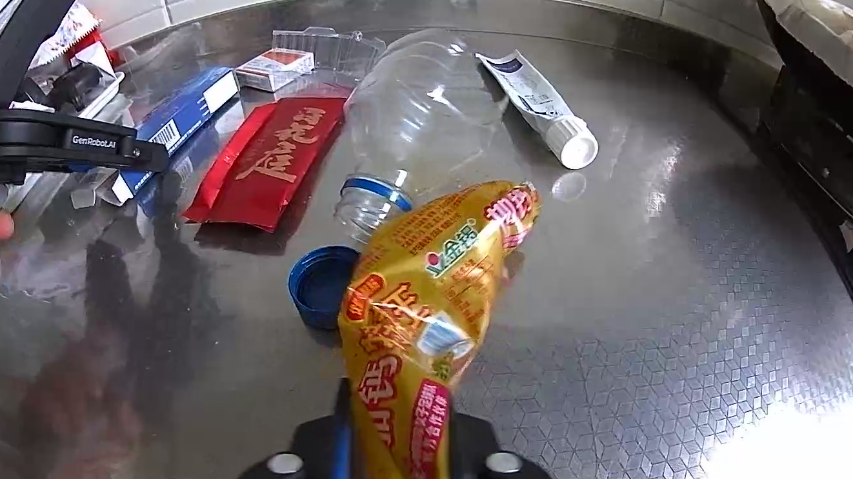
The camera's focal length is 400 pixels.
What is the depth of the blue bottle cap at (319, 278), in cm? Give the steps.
True size ≈ 3.1 cm
Endpoints: (305, 323), (330, 246)
Size in pixels = √((330 - 305)² + (323 - 246)²) = 81 px
Depth = focal length × true size / size in pixels = 400 × 3.1 / 81 = 15.3 cm
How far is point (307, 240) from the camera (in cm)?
17.4
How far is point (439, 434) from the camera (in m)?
0.088
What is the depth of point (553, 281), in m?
0.155
